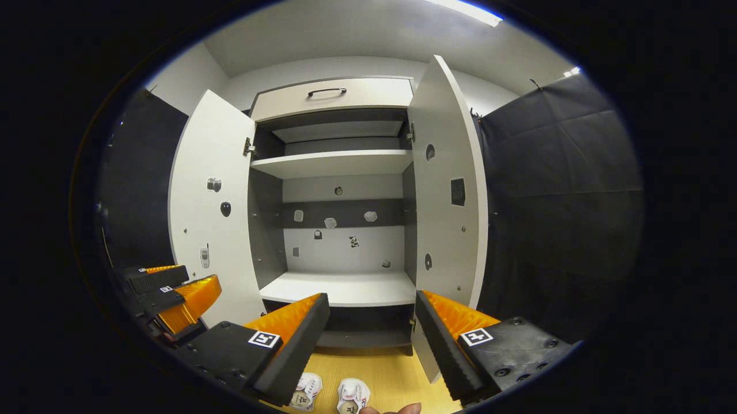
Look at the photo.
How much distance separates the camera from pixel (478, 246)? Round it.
7 inches
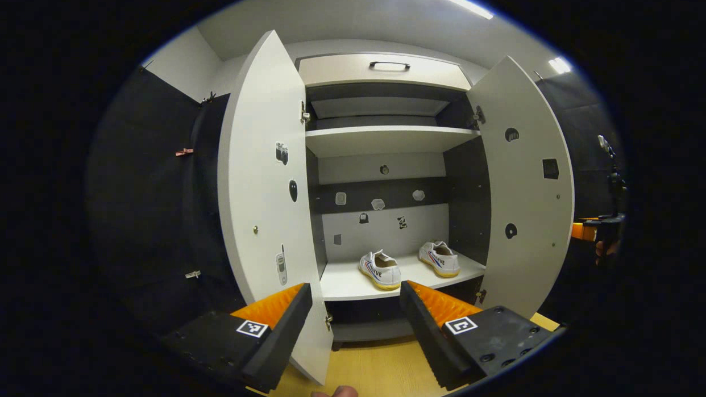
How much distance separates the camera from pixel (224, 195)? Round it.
5 inches
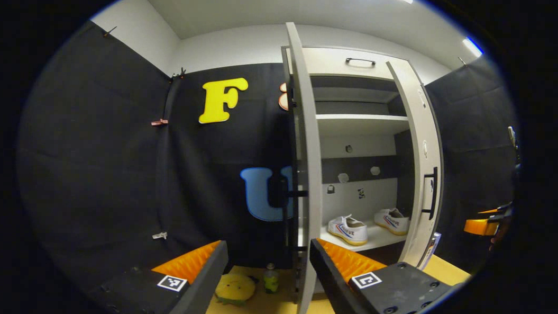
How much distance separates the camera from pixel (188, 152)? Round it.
32 inches
